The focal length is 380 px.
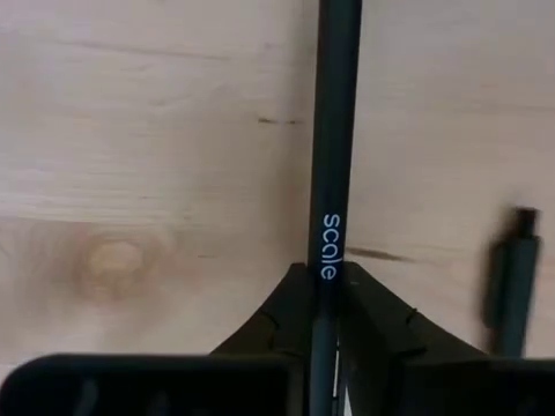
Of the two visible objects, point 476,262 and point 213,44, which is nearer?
point 213,44

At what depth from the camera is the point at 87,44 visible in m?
0.097

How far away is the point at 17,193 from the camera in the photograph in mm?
102

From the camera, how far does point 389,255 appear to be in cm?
12.0

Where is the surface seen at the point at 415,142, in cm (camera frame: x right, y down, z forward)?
(4.2, -2.0, 11.4)

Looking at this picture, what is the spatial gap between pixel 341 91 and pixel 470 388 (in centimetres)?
6.7

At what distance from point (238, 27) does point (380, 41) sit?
40 millimetres

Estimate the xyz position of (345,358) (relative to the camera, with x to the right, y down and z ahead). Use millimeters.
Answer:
(16, 35, 85)

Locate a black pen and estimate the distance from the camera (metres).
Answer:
[337, 138], 0.088 metres

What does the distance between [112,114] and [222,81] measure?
3.1cm

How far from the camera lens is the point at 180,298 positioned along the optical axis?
0.114 metres

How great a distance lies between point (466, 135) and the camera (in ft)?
0.379

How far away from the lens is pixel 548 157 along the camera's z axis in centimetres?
12.1

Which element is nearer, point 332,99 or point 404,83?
point 332,99

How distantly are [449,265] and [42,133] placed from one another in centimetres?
12.9

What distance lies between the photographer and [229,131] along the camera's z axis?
10.6 centimetres

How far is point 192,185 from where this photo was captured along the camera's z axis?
0.108m
